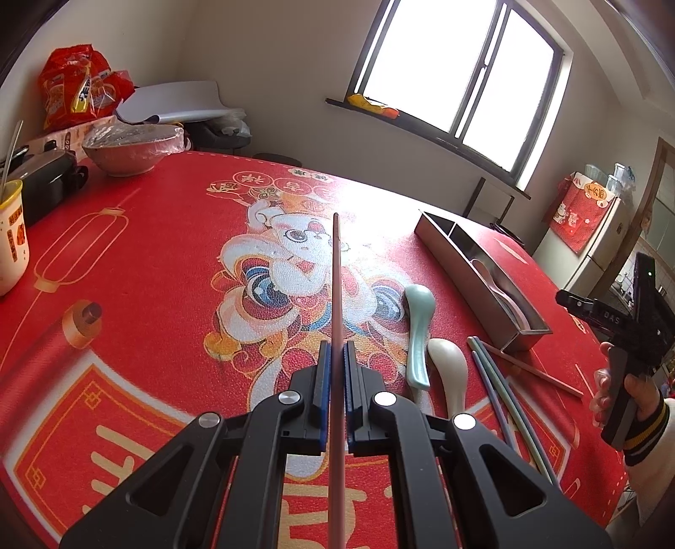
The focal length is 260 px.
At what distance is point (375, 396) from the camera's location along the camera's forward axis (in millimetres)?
73

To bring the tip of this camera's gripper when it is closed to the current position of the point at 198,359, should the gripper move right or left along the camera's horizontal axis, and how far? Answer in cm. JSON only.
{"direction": "left", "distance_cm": 8.9}

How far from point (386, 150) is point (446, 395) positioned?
4.262 ft

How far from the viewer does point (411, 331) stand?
0.226 meters

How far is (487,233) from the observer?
66.2 cm

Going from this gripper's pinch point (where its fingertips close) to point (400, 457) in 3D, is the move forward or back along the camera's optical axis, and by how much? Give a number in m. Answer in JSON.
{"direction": "back", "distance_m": 0.082}

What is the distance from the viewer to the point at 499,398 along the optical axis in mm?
192

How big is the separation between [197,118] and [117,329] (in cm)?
83.7

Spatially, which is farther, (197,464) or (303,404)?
(303,404)

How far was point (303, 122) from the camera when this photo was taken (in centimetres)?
106.6

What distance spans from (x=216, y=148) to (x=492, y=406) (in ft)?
3.483

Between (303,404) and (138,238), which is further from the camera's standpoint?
(138,238)

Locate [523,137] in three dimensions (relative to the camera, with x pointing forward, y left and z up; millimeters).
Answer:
(1330, -1394, 1061)

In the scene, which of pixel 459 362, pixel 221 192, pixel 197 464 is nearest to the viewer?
pixel 197 464

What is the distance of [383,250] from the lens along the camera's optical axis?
34.6 centimetres

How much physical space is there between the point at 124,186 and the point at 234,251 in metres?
0.255

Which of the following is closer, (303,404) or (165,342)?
(303,404)

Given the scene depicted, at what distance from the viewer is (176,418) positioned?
11.2 cm

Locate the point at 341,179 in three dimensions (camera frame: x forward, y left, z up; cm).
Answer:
(56.9, -1.5, 23.5)

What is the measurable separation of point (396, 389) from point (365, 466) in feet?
0.217

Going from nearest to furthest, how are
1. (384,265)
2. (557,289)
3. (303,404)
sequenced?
(303,404), (384,265), (557,289)

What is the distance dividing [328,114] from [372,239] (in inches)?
40.10

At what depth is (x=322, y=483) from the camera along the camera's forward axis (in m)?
0.111

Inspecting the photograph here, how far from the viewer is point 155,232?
22.8 cm

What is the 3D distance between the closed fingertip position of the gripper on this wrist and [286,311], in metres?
0.087

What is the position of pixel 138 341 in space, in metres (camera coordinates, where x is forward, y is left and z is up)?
(0.136, 0.135, -0.041)

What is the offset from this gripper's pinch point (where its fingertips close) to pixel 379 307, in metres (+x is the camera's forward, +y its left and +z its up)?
(0.117, -0.043, 0.009)
